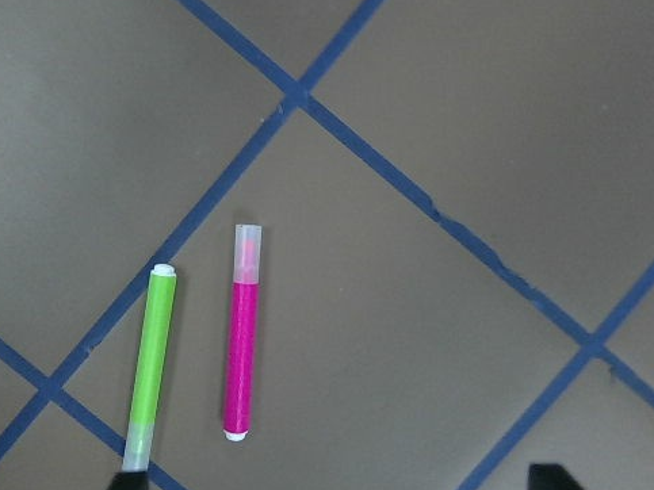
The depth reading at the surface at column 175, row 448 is 0.391 metres.
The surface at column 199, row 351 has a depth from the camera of 0.389 metres.
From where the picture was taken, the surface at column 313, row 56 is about 0.383 metres away.
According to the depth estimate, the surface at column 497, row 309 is 0.399 metres from the camera.
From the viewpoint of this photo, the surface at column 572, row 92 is 0.394 metres away.
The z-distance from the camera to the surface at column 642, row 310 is 0.404 metres.
